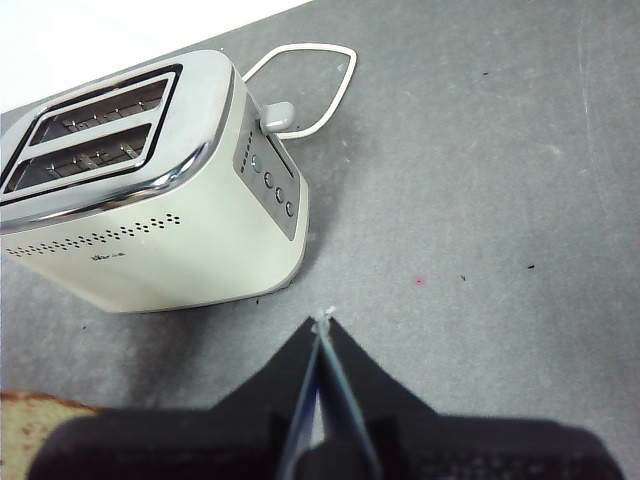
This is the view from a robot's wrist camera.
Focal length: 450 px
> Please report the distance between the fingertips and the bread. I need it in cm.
Approximately 18.8 cm.
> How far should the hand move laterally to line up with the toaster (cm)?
11.5 cm to the left.
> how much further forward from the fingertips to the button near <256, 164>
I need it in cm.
Approximately 24.0 cm.
